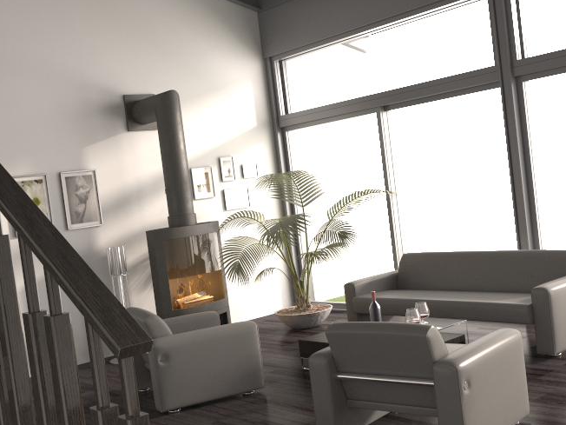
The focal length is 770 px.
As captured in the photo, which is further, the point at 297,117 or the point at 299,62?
the point at 299,62

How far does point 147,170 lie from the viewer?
823 centimetres

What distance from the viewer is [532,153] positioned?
7.02 m

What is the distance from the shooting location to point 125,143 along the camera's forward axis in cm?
806

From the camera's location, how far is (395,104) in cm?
816

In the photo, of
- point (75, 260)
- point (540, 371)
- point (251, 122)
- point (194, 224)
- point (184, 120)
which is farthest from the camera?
point (251, 122)

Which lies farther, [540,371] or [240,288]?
[240,288]

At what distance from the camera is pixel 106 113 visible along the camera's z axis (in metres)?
7.94

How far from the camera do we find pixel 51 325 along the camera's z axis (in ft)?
5.17

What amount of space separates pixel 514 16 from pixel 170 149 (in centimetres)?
344

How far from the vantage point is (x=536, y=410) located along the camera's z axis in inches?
183

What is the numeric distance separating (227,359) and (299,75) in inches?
200

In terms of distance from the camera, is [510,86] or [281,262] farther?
[281,262]

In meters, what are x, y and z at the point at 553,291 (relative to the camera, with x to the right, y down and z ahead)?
(1.99, 0.58, 5.76)

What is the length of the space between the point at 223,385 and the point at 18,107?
355cm

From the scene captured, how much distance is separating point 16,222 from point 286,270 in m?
7.90

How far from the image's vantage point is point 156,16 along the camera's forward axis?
842cm

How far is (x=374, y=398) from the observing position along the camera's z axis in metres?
4.32

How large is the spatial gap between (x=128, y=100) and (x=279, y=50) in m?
2.04

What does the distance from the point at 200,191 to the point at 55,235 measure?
7069 mm

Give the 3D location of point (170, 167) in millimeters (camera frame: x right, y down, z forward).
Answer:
(-1133, -454, 7713)

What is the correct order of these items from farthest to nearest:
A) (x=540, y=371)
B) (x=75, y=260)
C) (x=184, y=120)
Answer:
1. (x=184, y=120)
2. (x=540, y=371)
3. (x=75, y=260)

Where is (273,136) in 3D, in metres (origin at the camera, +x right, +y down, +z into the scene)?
(-0.11, -0.93, 9.44)
